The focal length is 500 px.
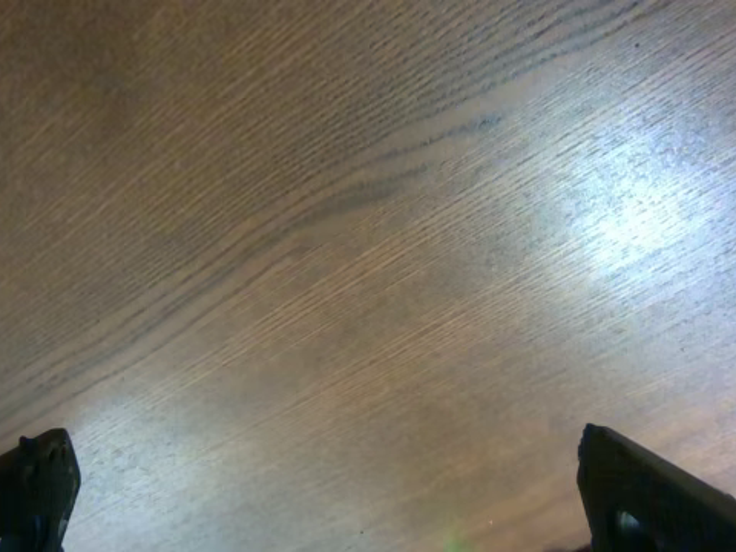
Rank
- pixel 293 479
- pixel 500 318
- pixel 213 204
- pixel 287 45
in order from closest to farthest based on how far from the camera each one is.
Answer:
pixel 287 45
pixel 213 204
pixel 500 318
pixel 293 479

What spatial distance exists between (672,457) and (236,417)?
10.50 inches

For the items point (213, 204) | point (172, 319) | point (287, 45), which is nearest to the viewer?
point (287, 45)

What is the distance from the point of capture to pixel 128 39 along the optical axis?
172 mm

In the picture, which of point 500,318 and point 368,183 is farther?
point 500,318

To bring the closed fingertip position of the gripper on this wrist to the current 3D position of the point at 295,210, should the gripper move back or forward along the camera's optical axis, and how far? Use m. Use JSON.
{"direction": "forward", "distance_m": 0.119}

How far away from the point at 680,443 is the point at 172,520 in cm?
31.6

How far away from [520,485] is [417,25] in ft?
0.897

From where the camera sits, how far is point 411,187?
216 mm

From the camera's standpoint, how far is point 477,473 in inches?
12.29

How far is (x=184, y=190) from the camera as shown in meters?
0.203

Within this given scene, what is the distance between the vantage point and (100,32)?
170 millimetres

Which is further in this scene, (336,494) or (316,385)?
(336,494)

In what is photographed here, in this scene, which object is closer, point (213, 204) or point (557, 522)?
point (213, 204)

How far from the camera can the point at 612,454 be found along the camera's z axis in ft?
0.281

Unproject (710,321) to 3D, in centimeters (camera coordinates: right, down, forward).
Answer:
(17.5, 2.3, 27.3)

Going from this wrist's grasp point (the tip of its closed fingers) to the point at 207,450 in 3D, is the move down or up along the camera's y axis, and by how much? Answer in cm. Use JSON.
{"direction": "down", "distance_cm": 6.5}

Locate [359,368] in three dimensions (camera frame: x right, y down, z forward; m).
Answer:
(-0.005, 0.048, 0.261)

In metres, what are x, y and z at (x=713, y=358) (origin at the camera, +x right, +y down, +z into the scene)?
(0.185, 0.044, 0.287)

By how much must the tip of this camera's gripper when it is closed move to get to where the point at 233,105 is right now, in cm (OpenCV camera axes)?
(-4.2, -10.1, 9.4)

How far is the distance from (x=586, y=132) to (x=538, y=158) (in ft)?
0.068

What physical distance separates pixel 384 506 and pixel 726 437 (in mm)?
210

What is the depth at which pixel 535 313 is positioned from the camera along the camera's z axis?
257 mm

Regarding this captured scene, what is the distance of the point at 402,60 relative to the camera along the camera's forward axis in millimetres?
190

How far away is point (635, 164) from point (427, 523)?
0.248 metres

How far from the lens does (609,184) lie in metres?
0.227

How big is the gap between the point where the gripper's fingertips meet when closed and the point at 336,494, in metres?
0.237
